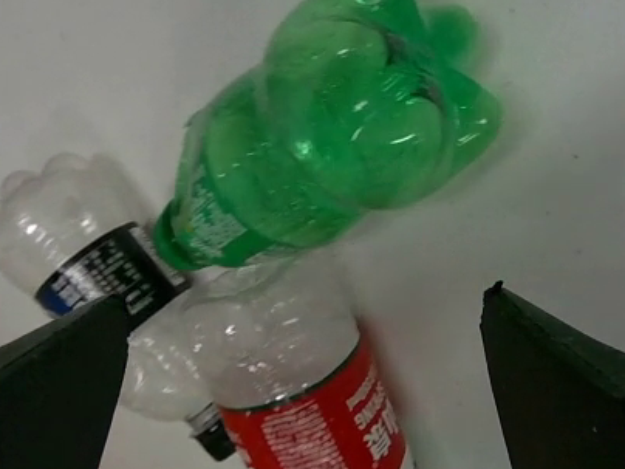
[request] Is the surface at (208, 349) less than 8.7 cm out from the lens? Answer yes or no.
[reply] No
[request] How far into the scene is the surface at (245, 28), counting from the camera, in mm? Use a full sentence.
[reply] The surface at (245, 28) is at a depth of 220 mm.
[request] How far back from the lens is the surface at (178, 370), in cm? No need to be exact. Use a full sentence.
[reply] The camera is separated from the surface at (178, 370) by 26 cm.
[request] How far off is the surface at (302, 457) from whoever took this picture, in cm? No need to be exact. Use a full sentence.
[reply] The surface at (302, 457) appears at a camera distance of 21 cm.
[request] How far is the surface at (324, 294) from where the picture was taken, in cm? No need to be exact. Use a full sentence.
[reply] The distance between the lens and the surface at (324, 294) is 22 cm.
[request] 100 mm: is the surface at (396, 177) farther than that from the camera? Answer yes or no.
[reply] Yes
